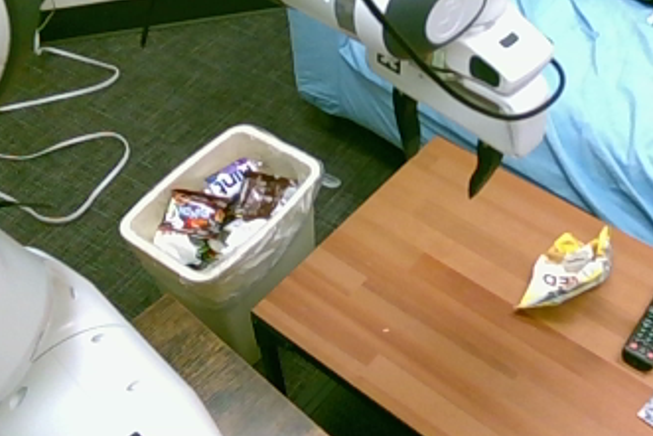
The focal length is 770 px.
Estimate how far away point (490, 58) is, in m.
0.64
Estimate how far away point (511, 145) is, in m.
0.70
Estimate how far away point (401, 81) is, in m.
0.77
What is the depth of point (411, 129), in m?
0.81
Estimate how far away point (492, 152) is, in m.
0.75
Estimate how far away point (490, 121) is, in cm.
70.3
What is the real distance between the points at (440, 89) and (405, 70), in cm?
4.6
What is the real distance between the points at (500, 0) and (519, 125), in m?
0.11
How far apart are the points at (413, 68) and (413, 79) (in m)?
0.01
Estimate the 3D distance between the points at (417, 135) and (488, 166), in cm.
9.6
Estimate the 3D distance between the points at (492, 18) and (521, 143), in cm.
11.5
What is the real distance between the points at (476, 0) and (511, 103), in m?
0.11
